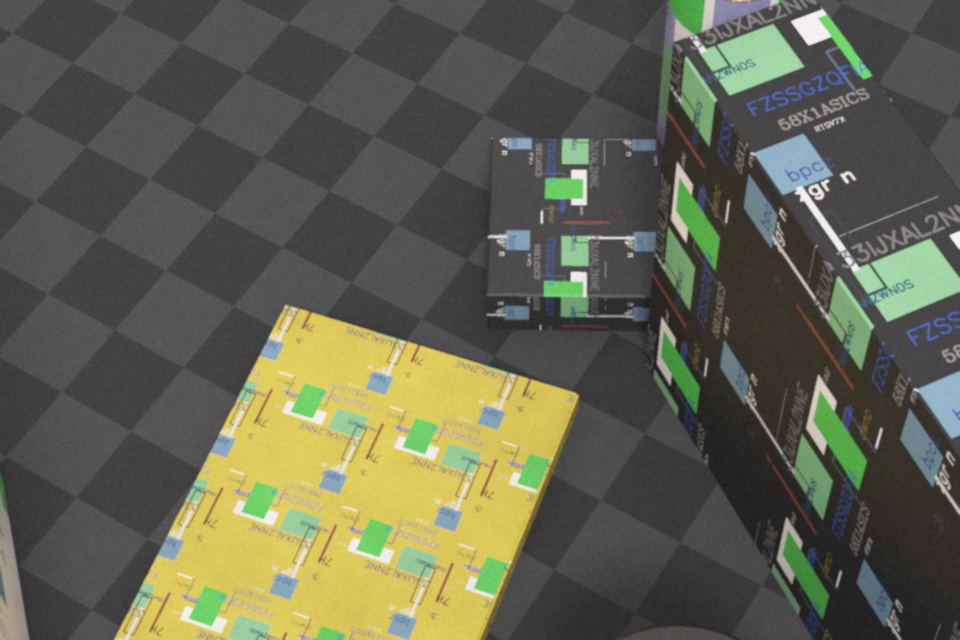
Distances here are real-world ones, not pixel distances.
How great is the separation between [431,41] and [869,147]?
0.348 meters

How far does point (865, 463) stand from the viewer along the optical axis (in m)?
0.677

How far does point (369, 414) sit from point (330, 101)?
0.181m

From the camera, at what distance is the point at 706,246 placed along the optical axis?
2.439 feet

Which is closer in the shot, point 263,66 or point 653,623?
point 653,623

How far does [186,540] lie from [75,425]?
0.082m

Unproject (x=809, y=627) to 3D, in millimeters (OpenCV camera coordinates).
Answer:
(129, 120, 795)

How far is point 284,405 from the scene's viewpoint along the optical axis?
84.7cm

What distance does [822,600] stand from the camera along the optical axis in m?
0.769

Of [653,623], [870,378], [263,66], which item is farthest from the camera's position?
[263,66]

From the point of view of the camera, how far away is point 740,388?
2.514 ft

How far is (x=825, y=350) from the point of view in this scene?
673 mm

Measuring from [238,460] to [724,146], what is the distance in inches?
10.22

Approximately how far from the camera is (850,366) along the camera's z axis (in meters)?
0.658

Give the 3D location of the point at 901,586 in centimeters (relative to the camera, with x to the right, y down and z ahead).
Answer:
(14.3, 9.0, 68.8)

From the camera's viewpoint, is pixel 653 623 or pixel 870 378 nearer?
pixel 870 378

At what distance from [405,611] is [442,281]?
166mm

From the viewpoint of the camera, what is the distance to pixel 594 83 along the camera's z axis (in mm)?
957

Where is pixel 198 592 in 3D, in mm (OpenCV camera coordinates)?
(-111, 108, 800)

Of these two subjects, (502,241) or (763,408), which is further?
(502,241)

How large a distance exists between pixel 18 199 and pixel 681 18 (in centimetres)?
31.5

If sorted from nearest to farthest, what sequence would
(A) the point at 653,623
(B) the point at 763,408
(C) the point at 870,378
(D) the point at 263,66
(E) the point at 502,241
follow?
(C) the point at 870,378 < (B) the point at 763,408 < (A) the point at 653,623 < (E) the point at 502,241 < (D) the point at 263,66

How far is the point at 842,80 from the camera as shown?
27.03 inches
